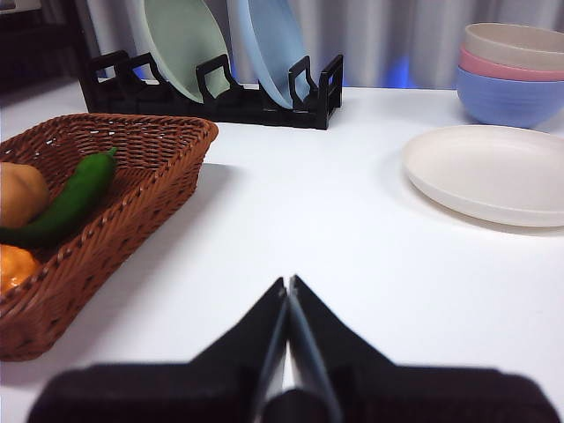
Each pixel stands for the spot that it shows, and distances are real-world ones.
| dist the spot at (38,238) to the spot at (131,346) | 114 mm. |
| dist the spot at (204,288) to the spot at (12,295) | 122 mm. |
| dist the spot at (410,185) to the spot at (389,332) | 204 mm. |
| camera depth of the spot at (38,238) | 292 mm. |
